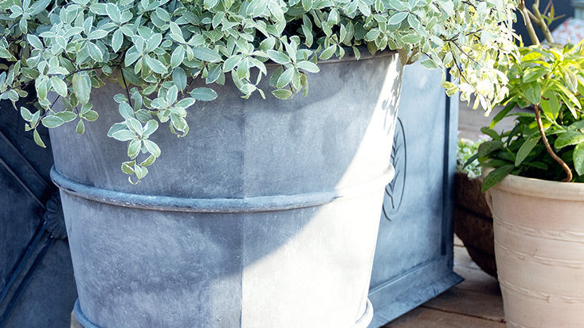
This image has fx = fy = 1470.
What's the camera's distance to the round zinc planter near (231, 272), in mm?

1697 mm.

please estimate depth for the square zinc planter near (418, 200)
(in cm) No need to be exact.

237 cm.

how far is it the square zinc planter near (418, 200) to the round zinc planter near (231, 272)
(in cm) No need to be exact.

75 cm.

